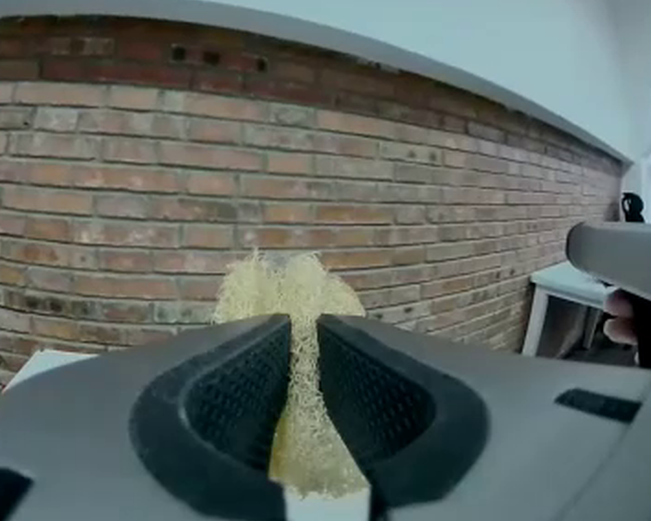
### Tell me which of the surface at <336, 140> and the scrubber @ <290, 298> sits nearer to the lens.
the scrubber @ <290, 298>

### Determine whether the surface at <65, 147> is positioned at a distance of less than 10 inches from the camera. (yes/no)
no

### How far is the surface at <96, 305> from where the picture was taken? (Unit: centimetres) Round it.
51 centimetres

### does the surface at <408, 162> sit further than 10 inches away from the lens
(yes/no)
yes

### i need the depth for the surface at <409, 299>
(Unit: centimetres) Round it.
85 centimetres

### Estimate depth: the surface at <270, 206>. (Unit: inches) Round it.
24 inches

